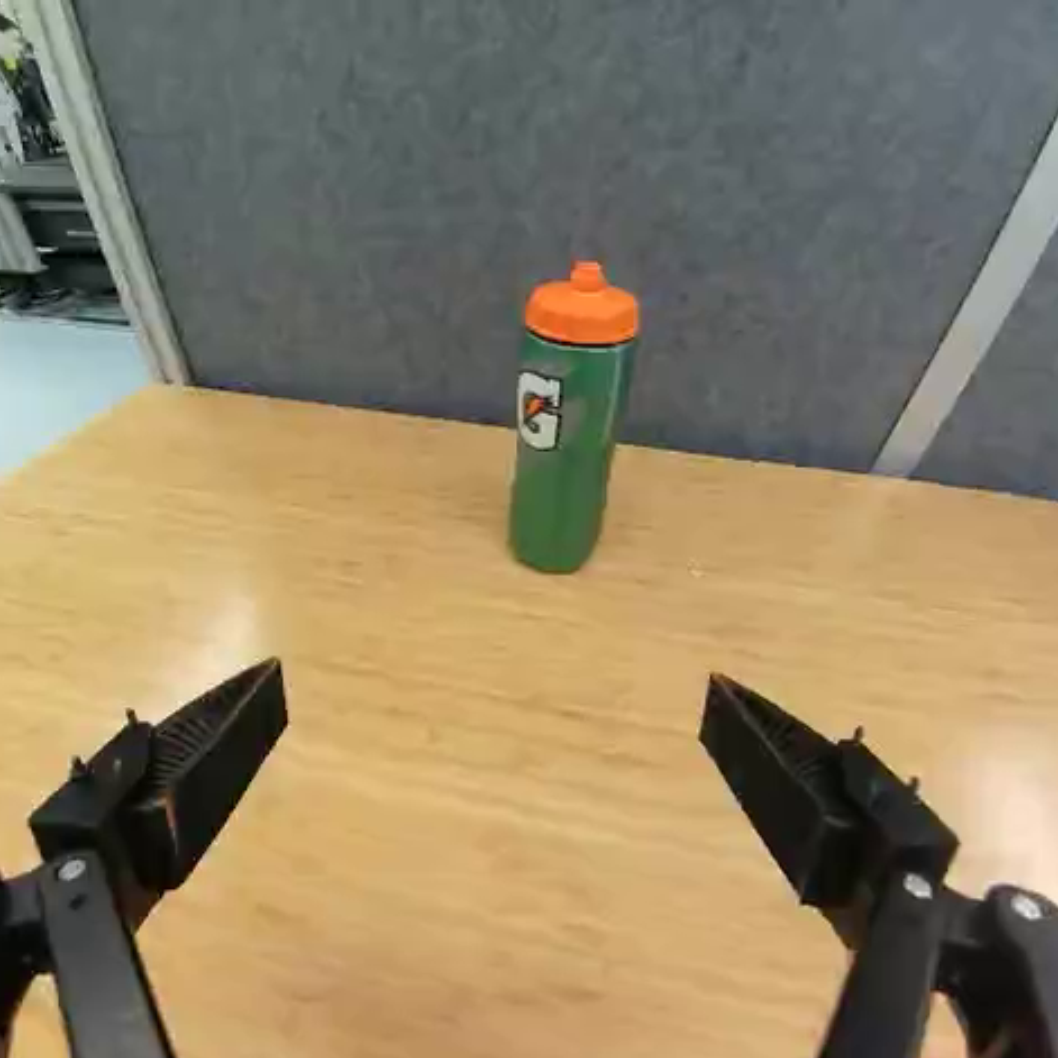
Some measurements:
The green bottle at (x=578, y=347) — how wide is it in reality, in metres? 0.068 metres
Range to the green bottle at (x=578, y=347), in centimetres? 31.3 centimetres
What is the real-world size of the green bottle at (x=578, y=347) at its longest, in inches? 8.5 inches
